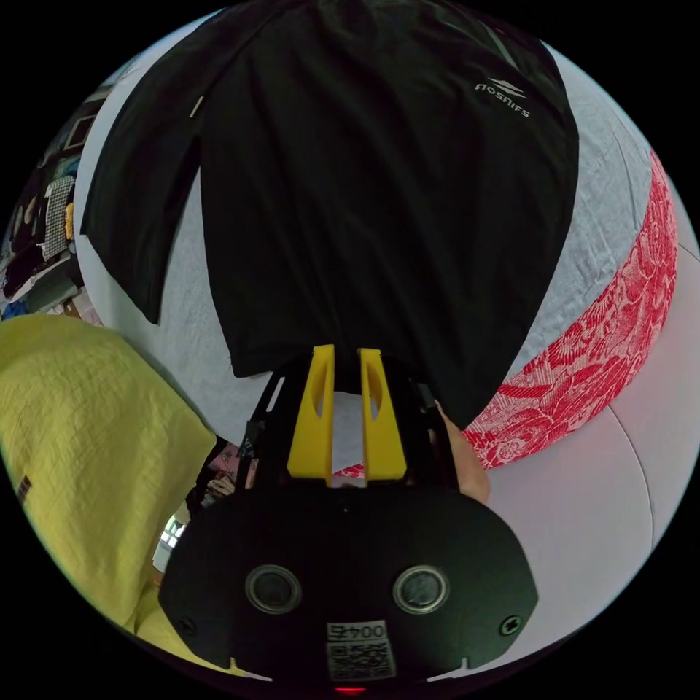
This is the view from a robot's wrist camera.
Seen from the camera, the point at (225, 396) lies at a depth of 15 inches.
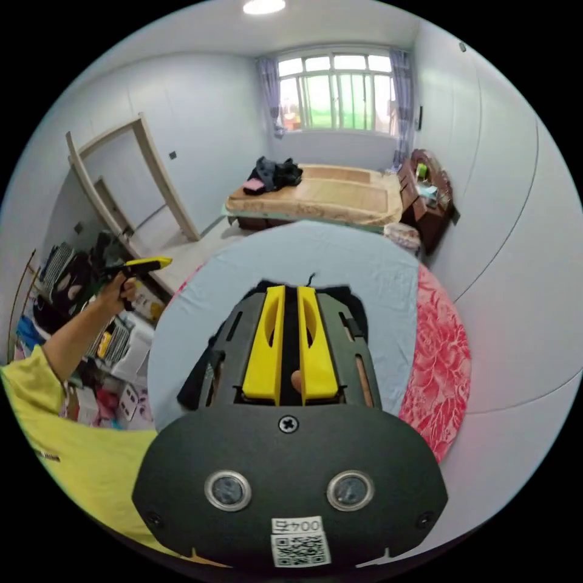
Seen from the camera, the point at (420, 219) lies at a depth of 50 inches.
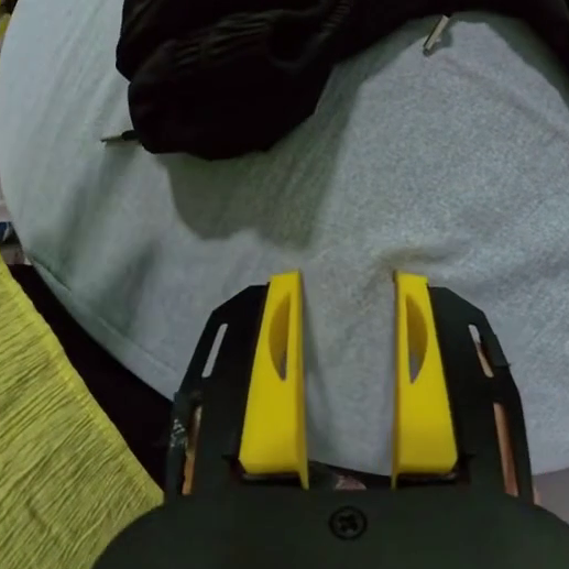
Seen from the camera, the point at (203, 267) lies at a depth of 14 inches.
